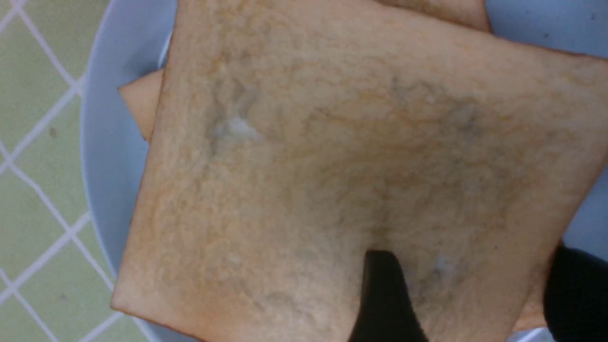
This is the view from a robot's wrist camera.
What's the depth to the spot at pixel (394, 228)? Approx. 11.4 cm
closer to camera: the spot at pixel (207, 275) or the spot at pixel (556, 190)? The spot at pixel (556, 190)
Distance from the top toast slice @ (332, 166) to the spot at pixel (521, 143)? Approx. 4.6 cm
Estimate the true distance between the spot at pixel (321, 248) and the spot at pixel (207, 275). Approx. 3.7 cm
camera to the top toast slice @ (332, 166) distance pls Approx. 11.5 cm
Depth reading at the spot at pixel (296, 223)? Approx. 12.0 cm
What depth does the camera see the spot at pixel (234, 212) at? Approx. 12.4 cm
